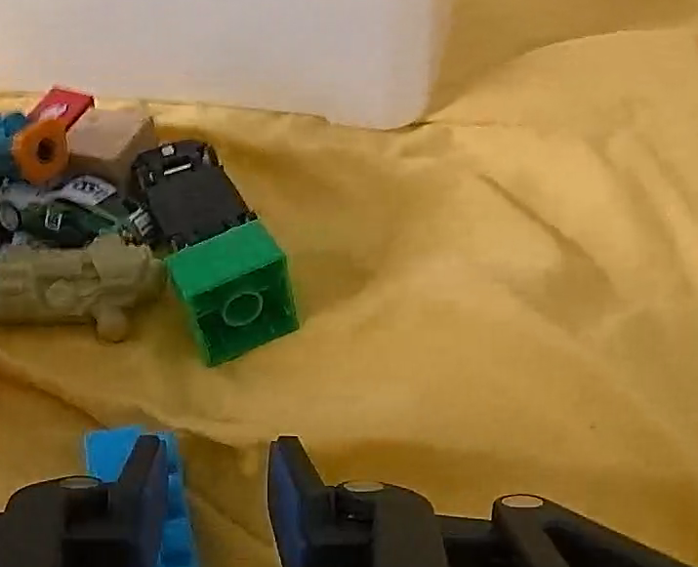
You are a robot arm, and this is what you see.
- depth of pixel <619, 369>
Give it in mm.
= 190
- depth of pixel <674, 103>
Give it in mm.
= 273
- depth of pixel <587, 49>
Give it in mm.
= 296
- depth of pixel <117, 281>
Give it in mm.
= 216
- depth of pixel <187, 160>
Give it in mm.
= 258
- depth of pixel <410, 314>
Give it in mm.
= 218
